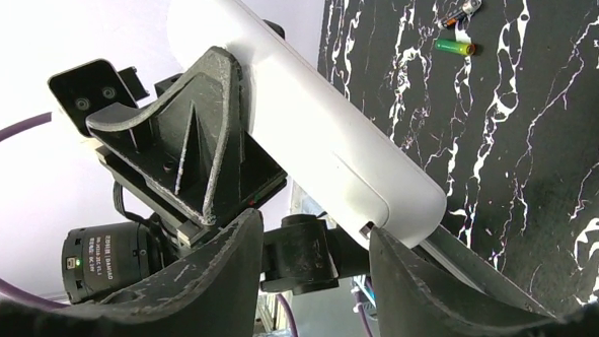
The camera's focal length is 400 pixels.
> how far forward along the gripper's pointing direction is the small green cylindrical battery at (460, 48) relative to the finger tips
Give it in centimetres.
About 23.9 centimetres.
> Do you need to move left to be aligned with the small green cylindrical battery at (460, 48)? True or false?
False.
